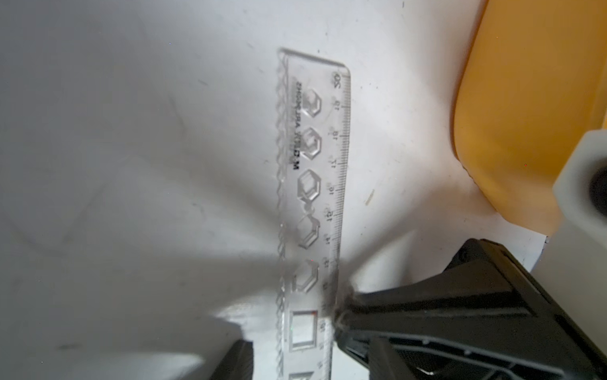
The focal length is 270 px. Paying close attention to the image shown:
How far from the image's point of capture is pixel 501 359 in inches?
3.68

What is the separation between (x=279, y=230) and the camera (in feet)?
0.311

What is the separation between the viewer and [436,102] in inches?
5.50

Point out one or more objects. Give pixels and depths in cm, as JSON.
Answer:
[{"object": "ruler", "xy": [312, 211], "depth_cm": 10.3}]

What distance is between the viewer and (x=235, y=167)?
0.261 ft

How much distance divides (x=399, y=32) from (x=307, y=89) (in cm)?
5.2

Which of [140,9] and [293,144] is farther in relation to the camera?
[293,144]

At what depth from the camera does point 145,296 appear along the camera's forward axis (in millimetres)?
71

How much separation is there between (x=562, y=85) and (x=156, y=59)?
0.149m

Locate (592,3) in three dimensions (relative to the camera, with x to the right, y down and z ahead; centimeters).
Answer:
(11.6, -6.9, 10.5)

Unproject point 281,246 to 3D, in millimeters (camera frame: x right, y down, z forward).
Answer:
(-8, 19, 97)

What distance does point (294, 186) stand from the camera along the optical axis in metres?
0.095

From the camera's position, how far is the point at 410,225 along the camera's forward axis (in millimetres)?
150

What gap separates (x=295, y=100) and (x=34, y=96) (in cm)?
6.0

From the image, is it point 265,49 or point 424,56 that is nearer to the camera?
point 265,49

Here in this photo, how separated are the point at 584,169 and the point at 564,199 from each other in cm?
1.1

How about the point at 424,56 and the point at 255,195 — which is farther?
the point at 424,56

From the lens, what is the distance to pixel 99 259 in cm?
6.4
